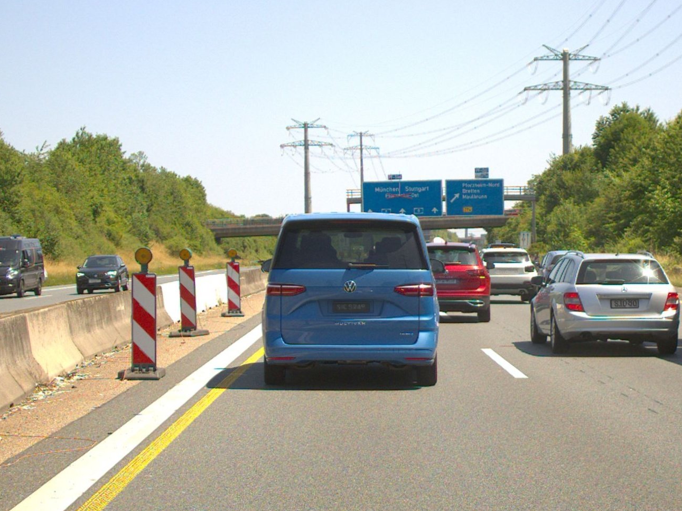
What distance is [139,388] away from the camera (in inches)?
750

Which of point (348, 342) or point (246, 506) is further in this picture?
point (348, 342)

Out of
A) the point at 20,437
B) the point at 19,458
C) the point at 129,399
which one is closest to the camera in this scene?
the point at 19,458

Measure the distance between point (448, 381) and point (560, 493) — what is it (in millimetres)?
8059

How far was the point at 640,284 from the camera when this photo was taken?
24.6 metres

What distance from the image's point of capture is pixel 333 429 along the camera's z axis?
14.9 metres

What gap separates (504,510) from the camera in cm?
1040

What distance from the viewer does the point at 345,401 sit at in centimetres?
1831

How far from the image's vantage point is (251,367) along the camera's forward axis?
74.1 feet

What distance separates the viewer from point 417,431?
14890 millimetres

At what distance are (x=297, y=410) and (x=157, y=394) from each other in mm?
2162

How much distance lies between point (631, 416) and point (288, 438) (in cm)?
354

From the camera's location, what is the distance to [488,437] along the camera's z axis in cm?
1443

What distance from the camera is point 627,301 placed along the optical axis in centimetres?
2462

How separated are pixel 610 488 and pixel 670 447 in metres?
2.27

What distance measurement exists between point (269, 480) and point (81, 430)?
360cm

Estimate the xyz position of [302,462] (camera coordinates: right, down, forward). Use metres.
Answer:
(-0.27, 1.45, 12.76)

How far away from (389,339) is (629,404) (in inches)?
109

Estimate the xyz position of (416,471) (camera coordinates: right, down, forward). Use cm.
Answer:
(50, 144, 1215)

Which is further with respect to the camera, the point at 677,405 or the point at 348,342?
the point at 348,342

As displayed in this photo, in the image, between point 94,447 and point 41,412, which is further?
point 41,412

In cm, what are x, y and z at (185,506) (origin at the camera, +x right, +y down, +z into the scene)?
(-91, 146, 1061)

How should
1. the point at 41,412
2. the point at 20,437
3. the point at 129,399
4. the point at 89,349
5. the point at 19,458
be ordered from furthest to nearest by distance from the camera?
the point at 89,349, the point at 129,399, the point at 41,412, the point at 20,437, the point at 19,458
